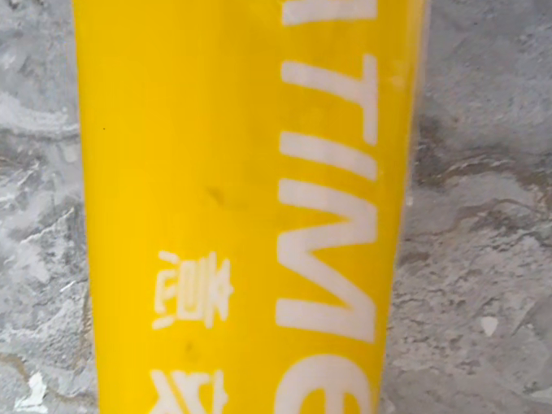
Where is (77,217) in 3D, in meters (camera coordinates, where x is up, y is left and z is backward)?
(-0.004, 0.075, -0.197)

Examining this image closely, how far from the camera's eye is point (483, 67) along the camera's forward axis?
0.213 m

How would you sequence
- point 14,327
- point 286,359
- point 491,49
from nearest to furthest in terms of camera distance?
point 286,359 < point 14,327 < point 491,49

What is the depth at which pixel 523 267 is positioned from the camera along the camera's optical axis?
7.50 inches

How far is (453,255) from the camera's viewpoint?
0.630 ft

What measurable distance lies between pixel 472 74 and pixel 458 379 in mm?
102

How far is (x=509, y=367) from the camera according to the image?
18.1cm

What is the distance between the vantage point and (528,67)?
8.37 inches

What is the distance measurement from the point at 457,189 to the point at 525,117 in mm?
35

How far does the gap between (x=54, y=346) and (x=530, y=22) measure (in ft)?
0.669

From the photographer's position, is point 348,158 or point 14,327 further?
point 14,327

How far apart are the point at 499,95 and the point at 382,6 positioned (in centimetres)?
14.6

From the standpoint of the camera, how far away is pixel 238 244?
68mm

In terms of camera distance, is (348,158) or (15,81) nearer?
(348,158)

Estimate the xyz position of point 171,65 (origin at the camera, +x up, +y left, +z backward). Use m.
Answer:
(0.017, 0.014, -0.072)

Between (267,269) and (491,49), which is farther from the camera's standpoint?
(491,49)

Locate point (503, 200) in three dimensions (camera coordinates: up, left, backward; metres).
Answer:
(0.000, -0.076, -0.198)

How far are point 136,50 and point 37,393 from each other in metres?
0.147

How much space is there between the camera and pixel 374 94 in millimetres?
77

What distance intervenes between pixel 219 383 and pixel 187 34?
4.2cm

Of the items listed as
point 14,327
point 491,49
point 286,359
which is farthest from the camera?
point 491,49

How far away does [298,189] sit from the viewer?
0.233ft

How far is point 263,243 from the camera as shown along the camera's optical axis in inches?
2.70
